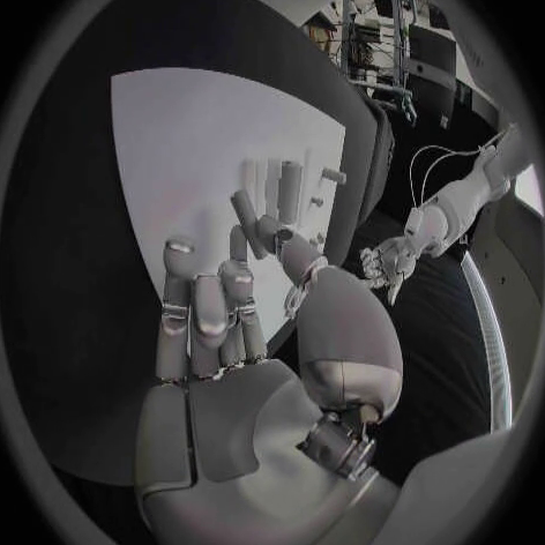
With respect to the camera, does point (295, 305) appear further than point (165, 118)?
Yes

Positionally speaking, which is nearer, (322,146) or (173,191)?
(173,191)

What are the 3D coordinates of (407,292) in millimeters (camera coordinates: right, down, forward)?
(1212, 146, 1087)

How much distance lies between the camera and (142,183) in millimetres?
84

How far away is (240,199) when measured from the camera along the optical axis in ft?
0.397

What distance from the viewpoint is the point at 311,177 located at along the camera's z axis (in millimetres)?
236

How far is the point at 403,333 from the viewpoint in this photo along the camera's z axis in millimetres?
854

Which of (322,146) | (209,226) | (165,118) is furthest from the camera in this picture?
(322,146)

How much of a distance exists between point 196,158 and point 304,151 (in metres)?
0.164

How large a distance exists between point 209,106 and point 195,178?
0.052m

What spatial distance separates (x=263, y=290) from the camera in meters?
0.272

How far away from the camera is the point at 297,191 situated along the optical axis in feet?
0.581

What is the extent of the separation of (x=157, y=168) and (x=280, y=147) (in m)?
0.142

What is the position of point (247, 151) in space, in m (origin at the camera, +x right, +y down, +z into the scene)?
(-0.025, -0.101, 0.142)

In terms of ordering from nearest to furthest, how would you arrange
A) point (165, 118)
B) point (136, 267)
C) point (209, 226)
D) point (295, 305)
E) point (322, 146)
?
1. point (165, 118)
2. point (136, 267)
3. point (209, 226)
4. point (322, 146)
5. point (295, 305)

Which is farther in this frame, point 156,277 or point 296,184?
point 296,184

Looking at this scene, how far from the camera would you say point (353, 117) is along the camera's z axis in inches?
11.67

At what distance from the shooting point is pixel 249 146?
14.1cm

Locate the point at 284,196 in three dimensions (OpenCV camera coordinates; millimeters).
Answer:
(15, -73, 177)

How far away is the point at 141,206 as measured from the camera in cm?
8.9

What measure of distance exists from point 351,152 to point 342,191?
97 millimetres

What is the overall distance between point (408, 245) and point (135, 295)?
0.482 m
